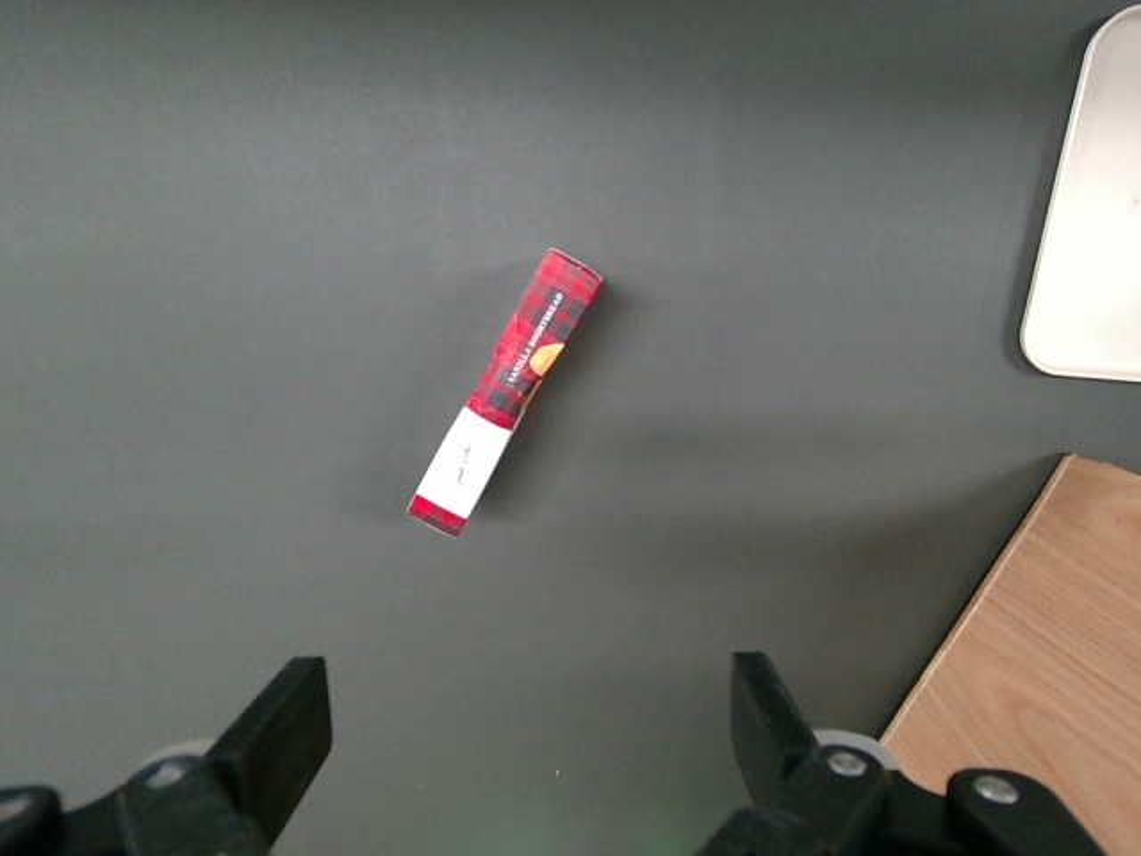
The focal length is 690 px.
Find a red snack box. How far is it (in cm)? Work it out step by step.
Position in the image: (508, 391)
Edge pixels: (431, 527), (577, 261)
Apparent span = √((577 - 431)² + (527 - 261)²) = 303 px
Physical span ≈ 22.1 cm
Distance from the camera = focal length × physical span / apparent span = 690 × 22.1 / 303 = 50.3 cm
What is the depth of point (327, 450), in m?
0.56
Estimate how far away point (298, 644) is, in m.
0.63
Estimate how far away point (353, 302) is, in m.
0.53
